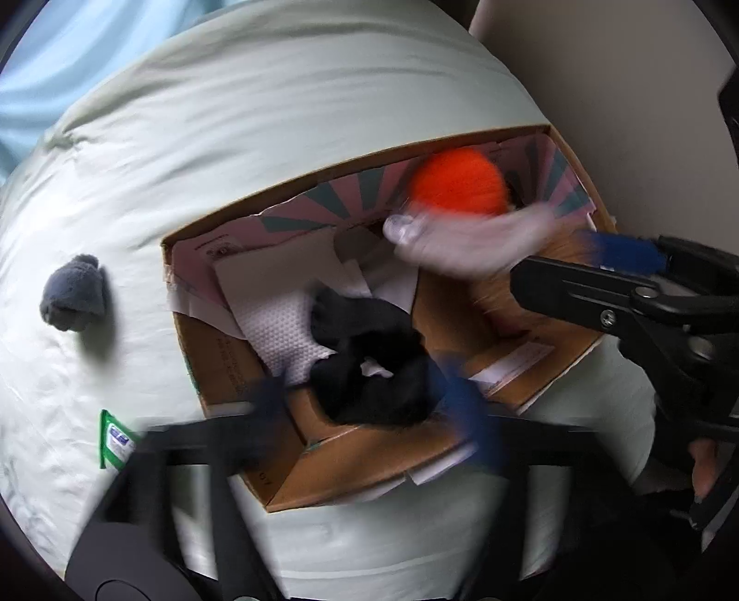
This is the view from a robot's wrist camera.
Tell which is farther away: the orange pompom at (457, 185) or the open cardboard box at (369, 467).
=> The orange pompom is the farther one.
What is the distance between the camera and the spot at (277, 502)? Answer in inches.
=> 4.6in from the camera.
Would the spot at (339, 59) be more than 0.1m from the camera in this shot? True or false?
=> true
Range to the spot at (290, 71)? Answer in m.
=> 0.288m or so.
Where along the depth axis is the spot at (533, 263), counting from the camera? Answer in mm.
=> Roughly 86mm from the viewpoint.
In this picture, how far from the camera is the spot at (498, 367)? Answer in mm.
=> 180mm or so.
